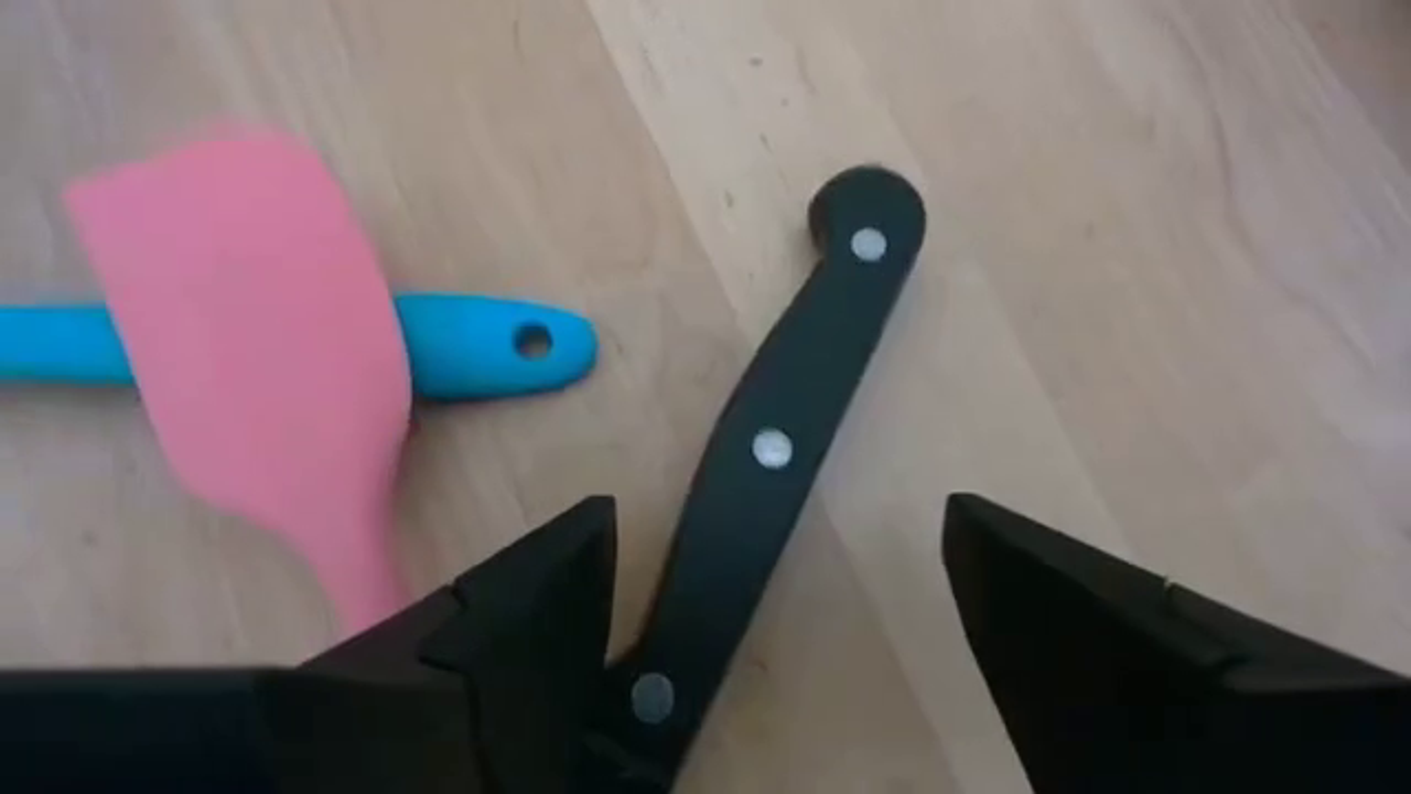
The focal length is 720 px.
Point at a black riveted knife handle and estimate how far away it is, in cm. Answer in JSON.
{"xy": [770, 442], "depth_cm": 10.7}
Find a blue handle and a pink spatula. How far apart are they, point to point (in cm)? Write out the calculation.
Blue handle: at (497, 342), depth ≈ 11.8 cm
Pink spatula: at (267, 331), depth ≈ 10.8 cm
Difference across the image ≈ 3.2 cm
Depth difference = 11.8 - 10.8 = 1.0 cm
Distance = sqrt(difference across the image^2 + depth difference^2) = sqrt(3.2^2 + 1.0^2) = 3.4 cm
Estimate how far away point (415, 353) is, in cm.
11.6
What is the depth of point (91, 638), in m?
0.11
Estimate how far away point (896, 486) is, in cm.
12.5
